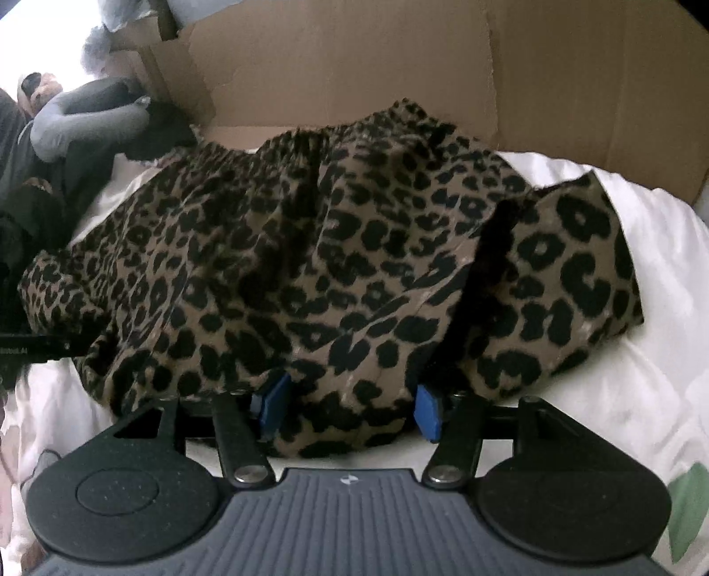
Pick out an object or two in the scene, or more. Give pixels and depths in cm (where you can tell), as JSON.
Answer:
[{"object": "white sheet", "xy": [643, 377]}, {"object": "garment", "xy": [310, 266], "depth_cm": 22.5}]

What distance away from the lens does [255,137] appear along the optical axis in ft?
1.485

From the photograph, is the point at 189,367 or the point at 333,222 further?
the point at 333,222

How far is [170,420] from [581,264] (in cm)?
17.3

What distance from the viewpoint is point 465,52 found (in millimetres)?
236

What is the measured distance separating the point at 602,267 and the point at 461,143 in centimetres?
19.2

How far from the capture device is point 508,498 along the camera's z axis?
0.047m

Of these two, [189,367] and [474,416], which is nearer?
[474,416]

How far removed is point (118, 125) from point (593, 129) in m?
0.663

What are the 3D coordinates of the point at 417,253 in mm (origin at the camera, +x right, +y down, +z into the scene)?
(41, -32, 221)

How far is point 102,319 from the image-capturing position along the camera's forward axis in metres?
0.232

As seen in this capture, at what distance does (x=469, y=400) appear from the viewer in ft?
0.292

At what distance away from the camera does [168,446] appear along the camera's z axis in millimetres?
61

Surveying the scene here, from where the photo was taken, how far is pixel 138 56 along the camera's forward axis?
402mm

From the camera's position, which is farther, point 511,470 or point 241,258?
point 241,258

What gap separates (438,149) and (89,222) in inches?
18.56

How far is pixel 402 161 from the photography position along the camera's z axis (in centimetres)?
25.7

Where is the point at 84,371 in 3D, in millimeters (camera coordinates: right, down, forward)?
(-192, 50, 171)
